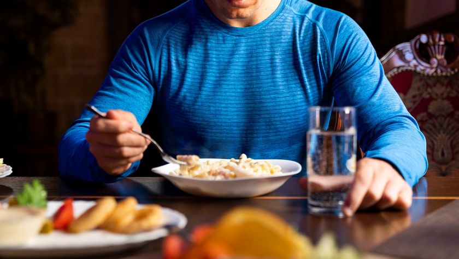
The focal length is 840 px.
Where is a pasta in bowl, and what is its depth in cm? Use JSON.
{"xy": [229, 176], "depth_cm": 129.8}
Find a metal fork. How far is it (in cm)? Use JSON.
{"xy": [144, 135], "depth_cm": 132.7}
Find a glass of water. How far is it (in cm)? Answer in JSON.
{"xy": [330, 157], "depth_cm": 117.1}
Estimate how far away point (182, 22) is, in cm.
183.2
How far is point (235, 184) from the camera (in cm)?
125.5
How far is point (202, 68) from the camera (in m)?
1.782
